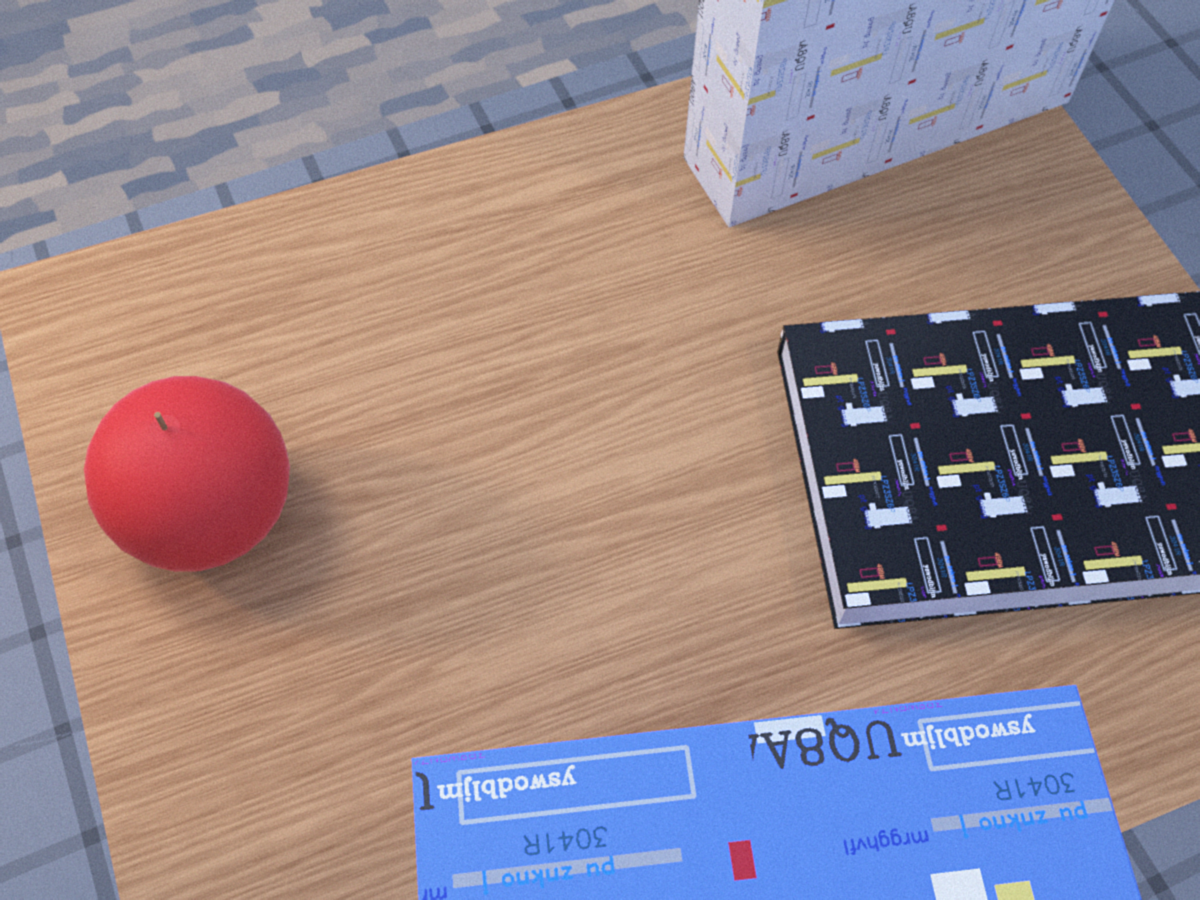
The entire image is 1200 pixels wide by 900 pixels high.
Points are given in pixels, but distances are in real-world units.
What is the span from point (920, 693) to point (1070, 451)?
12.9cm

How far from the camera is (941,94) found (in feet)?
2.17

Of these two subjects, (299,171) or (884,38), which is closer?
(884,38)

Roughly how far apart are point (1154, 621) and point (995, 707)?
0.30 m

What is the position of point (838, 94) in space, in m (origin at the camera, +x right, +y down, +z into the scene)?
(0.112, -0.167, 0.623)

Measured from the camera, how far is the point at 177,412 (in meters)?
0.53

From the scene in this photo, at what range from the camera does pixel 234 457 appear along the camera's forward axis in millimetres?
531

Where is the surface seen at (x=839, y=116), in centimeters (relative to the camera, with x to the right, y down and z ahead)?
(11.5, -16.0, 63.8)

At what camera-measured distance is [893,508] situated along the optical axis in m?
0.57

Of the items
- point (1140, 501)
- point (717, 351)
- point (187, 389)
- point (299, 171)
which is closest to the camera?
point (187, 389)

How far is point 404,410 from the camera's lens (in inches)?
24.45

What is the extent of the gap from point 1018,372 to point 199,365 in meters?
0.38

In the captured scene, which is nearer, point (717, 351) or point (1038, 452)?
point (1038, 452)

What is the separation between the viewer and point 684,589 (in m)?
0.58

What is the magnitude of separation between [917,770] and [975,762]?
0.01 m

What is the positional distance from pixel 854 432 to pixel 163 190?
122.2cm

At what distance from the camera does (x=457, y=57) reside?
1703mm

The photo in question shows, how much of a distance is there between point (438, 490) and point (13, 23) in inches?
56.49

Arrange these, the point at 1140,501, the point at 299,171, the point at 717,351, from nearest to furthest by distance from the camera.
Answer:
1. the point at 1140,501
2. the point at 717,351
3. the point at 299,171

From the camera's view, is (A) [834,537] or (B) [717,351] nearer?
(A) [834,537]

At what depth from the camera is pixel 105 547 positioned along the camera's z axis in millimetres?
585

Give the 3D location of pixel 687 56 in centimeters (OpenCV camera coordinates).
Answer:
(4.9, -21.8, 73.6)

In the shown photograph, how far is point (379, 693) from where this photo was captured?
55.4 centimetres
